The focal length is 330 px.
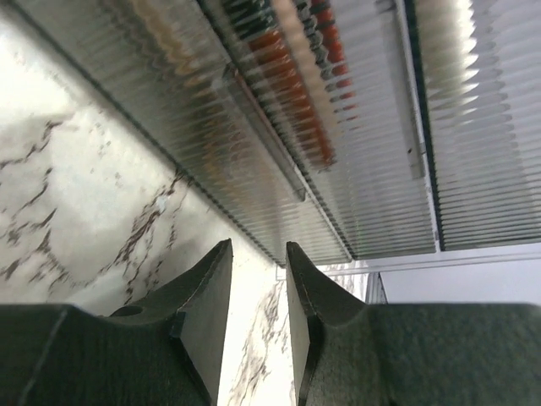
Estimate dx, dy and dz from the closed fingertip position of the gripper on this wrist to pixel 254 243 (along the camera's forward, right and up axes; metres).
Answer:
(0.068, -0.006, -0.005)

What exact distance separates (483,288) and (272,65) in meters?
0.604

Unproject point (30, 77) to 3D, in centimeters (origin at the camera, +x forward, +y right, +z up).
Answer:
(10.4, -7.7, 4.1)

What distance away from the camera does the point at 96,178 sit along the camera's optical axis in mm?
119

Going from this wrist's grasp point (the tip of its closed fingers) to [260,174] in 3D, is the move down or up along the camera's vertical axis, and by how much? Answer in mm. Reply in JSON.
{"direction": "up", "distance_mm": 34}

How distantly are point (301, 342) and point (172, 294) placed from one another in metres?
0.035

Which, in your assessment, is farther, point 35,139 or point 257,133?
point 257,133

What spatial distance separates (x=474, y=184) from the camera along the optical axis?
0.507 feet

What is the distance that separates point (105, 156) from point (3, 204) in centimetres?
3.9

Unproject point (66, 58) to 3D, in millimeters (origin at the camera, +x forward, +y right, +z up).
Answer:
(115, -73, 52)

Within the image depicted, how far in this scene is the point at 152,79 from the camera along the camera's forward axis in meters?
0.120

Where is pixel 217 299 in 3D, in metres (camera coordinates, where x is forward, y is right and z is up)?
(0.113, -0.019, -0.032)

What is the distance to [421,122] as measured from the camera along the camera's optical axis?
125mm

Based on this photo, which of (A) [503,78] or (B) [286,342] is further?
(B) [286,342]

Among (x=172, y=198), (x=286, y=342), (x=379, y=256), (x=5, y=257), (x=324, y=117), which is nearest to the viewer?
(x=5, y=257)

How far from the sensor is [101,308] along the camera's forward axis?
112 millimetres

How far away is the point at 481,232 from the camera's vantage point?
177mm

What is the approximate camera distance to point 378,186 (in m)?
0.158

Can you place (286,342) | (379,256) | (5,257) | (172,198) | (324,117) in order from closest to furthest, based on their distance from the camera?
(5,257) < (324,117) < (172,198) < (379,256) < (286,342)

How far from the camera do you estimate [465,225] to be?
17.5 cm

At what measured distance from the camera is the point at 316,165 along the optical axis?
0.149 meters

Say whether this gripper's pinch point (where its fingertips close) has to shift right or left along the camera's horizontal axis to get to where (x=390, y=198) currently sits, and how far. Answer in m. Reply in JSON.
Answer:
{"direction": "right", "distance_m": 0.064}

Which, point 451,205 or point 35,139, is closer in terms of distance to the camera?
point 35,139

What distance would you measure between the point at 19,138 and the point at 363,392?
0.113 metres

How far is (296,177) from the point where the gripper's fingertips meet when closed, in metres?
0.038

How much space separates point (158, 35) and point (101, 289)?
0.286 ft

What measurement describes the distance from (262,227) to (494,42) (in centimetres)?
13.9
